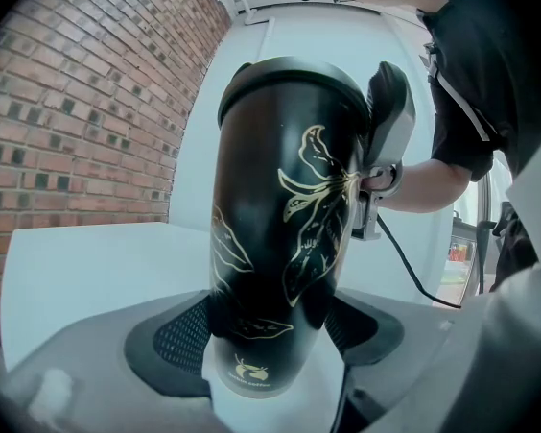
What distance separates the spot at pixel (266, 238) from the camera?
~2.6 in

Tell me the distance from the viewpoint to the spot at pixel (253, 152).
~2.6 in

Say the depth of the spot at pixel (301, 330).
~3.0 in

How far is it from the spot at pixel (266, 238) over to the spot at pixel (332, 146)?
~2.2 in

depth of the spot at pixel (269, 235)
~2.6 in

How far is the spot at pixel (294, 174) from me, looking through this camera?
~2.5 in

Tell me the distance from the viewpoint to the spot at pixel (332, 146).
~2.5 in

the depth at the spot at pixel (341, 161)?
~2.6 in

